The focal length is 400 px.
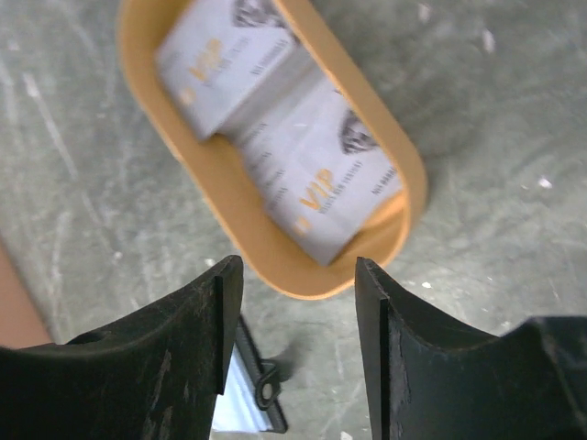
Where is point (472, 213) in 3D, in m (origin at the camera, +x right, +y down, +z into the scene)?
(0.089, -0.003, 0.192)

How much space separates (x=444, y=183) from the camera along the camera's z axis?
0.195 m

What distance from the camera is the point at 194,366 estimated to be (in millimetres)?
92

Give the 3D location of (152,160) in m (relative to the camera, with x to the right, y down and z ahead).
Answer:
(-0.105, -0.044, 0.302)

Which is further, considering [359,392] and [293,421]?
[293,421]

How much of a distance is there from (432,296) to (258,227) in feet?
0.347

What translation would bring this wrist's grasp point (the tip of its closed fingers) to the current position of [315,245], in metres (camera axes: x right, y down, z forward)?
(0.011, -0.003, 0.083)

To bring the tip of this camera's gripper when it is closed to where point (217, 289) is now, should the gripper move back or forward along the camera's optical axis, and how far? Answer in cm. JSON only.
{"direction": "back", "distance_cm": 3.5}

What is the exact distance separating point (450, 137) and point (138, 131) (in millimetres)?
224

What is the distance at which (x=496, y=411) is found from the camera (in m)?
0.042

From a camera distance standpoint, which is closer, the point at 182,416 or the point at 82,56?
the point at 182,416

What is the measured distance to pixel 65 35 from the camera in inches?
12.30

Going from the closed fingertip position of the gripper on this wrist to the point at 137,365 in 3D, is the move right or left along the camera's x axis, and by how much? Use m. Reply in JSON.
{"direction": "left", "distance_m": 0.026}

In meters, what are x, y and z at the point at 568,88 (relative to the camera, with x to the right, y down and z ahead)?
(0.114, -0.054, 0.157)

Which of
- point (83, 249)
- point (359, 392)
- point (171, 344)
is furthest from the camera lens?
point (83, 249)

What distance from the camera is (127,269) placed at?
363 millimetres

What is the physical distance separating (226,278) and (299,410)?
217 millimetres

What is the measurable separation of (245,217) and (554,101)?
0.162 meters

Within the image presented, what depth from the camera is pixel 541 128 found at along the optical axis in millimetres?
166

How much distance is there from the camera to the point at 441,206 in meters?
0.199

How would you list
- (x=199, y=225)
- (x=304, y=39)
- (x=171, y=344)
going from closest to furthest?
(x=171, y=344) → (x=304, y=39) → (x=199, y=225)

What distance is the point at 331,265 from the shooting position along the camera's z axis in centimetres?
22.9

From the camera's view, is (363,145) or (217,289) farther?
(363,145)

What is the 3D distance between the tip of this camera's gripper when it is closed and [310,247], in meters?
0.086

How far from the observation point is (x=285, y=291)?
0.210 m

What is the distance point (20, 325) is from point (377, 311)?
51.3cm

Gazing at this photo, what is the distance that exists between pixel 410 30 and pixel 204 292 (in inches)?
6.04
